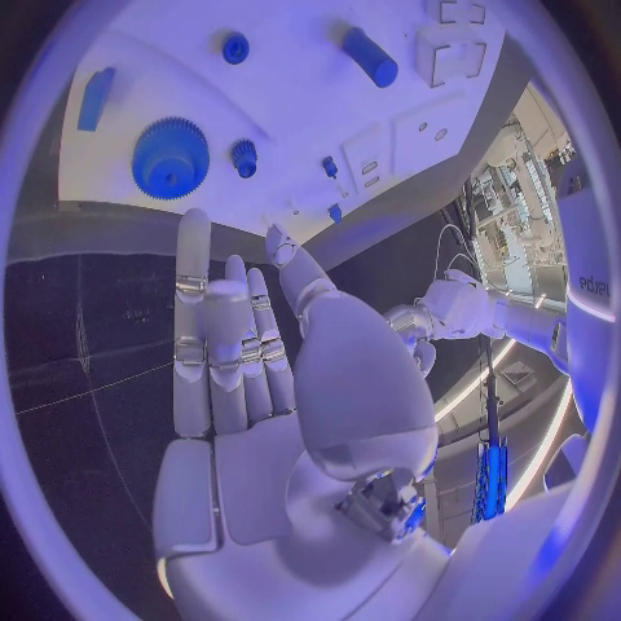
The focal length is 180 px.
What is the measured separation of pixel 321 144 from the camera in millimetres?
153

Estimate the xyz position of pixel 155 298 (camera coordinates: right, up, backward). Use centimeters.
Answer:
(-59.1, 3.7, -54.3)

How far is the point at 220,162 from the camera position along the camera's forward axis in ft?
0.412

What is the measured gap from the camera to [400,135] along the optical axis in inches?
6.02

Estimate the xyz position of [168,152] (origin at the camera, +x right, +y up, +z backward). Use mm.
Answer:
(-89, 83, -75)

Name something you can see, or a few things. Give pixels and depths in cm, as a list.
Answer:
- gear (170, 155): 7.7 cm
- board (298, 117): 11.0 cm

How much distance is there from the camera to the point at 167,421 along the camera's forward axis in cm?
47.3

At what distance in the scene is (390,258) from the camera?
2.239ft

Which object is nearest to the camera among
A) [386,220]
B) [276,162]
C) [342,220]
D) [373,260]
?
[276,162]

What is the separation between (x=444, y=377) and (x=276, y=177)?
1.515 meters

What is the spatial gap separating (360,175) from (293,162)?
107 millimetres

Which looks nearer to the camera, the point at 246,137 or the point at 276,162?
the point at 246,137

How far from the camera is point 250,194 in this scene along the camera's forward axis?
184mm

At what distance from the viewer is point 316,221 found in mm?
317

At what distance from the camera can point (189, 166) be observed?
92mm

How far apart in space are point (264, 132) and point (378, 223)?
43.1cm

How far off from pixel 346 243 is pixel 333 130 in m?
0.404

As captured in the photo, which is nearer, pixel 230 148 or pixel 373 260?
pixel 230 148
